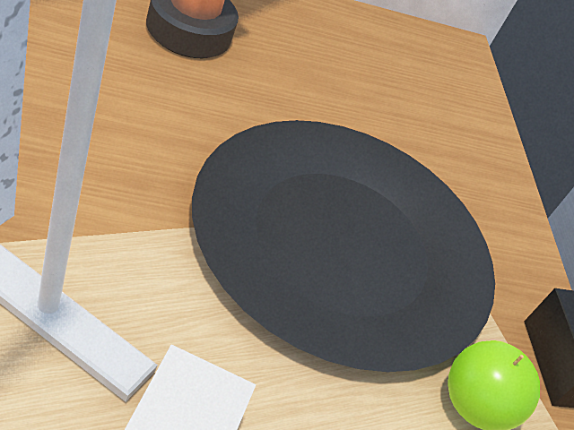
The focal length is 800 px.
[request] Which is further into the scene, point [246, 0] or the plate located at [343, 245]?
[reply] point [246, 0]
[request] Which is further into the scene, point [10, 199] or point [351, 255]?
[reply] point [351, 255]
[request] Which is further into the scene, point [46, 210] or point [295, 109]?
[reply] point [295, 109]
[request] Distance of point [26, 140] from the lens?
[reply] 62.6 cm
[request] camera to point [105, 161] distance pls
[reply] 63.7 cm
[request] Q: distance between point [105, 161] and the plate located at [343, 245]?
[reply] 20.3 cm
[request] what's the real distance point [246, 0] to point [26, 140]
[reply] 33.0 cm
